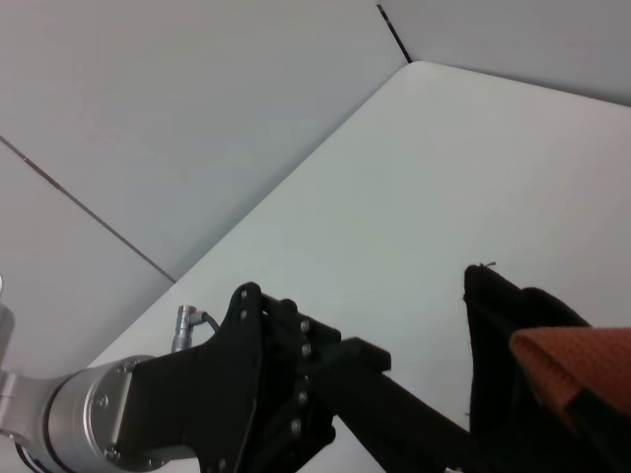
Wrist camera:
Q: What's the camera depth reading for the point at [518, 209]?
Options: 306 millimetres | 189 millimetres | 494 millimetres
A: 494 millimetres
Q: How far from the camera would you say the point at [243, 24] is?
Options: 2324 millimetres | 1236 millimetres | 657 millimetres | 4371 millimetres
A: 657 millimetres
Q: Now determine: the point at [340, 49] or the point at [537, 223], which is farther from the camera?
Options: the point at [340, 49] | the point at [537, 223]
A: the point at [340, 49]
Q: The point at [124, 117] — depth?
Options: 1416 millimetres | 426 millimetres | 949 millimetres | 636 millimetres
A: 636 millimetres
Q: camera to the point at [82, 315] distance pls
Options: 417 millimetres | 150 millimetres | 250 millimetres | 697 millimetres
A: 697 millimetres
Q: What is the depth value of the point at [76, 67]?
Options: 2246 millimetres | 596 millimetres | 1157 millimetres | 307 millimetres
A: 596 millimetres
